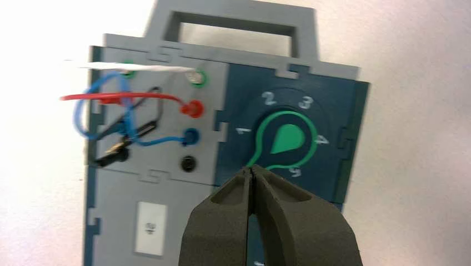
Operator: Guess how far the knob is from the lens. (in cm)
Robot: about 16.9 cm
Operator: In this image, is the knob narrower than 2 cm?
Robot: no
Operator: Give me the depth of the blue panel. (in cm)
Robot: about 18.6 cm
